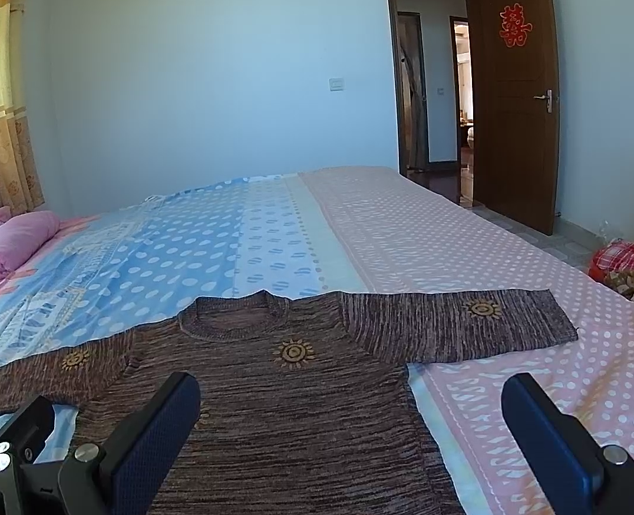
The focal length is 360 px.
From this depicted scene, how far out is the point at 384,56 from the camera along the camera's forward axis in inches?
88.51

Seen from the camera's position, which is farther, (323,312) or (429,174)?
(429,174)

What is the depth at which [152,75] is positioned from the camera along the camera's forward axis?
6.728 feet

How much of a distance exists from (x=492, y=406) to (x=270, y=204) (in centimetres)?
93.7

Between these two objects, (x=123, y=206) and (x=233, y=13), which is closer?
(x=233, y=13)

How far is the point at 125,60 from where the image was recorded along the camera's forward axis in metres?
1.963

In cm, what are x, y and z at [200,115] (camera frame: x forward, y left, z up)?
(221.9, 79.3, 94.7)

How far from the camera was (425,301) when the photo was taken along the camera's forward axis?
0.498 m

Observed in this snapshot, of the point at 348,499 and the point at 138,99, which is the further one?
the point at 138,99

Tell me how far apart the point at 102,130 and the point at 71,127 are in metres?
0.276

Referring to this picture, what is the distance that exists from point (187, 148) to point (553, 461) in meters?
2.530

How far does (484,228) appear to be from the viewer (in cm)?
76.6

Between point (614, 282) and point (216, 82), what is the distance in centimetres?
256.6

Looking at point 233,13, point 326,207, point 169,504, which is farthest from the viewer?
point 233,13

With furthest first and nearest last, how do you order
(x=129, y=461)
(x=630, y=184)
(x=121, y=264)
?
1. (x=630, y=184)
2. (x=121, y=264)
3. (x=129, y=461)

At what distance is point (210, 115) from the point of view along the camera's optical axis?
87.71 inches

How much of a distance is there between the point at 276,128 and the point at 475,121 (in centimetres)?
167.8

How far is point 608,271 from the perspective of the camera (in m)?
1.325

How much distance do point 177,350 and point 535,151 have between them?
2.502 metres

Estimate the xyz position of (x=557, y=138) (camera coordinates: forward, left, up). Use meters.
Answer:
(1.867, -1.524, 0.792)

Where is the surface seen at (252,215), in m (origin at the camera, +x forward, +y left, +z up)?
(1.040, 0.188, 0.122)

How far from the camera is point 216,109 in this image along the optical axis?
7.288ft

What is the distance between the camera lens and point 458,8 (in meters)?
3.554
